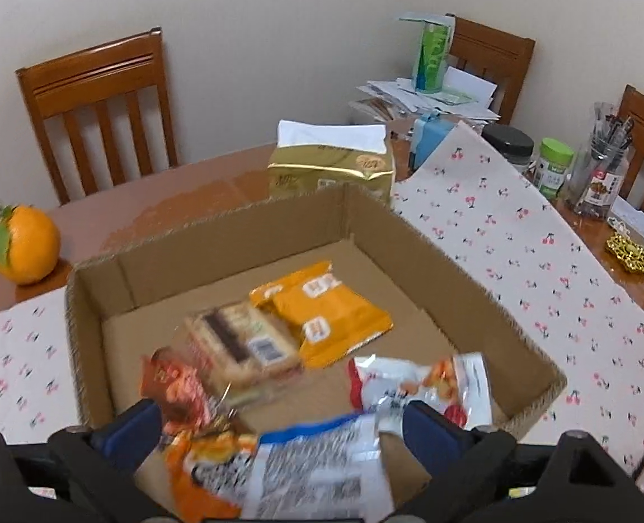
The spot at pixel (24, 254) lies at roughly 334 millimeters from the camera.
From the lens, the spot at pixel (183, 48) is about 1020 millimeters away.
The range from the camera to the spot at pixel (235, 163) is 563 millimeters.
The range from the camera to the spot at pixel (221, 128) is 1225 millimeters.
